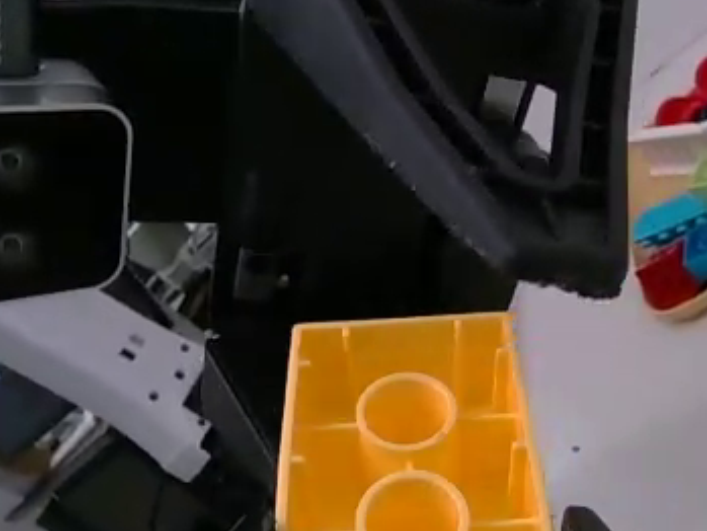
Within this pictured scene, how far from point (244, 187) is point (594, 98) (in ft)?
0.25

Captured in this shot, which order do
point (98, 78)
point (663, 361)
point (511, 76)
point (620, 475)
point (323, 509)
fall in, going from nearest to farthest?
point (323, 509) → point (511, 76) → point (98, 78) → point (620, 475) → point (663, 361)

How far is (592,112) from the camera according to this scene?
0.12m

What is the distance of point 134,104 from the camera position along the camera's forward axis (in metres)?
0.17

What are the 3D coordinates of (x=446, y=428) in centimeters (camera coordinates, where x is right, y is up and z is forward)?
(1.2, -2.1, 10.0)

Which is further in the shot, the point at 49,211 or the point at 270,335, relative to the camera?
the point at 270,335

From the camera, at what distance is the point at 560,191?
97mm

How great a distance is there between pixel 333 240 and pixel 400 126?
0.257 ft

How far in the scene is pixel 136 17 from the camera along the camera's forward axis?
0.522 feet

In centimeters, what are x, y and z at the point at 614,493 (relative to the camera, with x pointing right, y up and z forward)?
(15.5, -13.5, 45.8)

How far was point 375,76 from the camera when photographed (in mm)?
106

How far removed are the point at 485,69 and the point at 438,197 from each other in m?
0.05

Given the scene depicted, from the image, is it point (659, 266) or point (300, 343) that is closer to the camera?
point (300, 343)

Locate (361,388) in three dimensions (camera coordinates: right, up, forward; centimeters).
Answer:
(0.1, -1.7, 11.3)

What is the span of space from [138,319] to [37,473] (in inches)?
69.26

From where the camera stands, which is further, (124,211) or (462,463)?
(124,211)

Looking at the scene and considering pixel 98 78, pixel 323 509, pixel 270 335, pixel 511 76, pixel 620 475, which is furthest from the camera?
pixel 620 475

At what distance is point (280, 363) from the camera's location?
0.18 metres

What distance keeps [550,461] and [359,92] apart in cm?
46.5

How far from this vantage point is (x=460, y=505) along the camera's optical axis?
0.296ft

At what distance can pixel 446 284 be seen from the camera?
18.3 centimetres

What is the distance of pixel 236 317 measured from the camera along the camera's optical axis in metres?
0.19
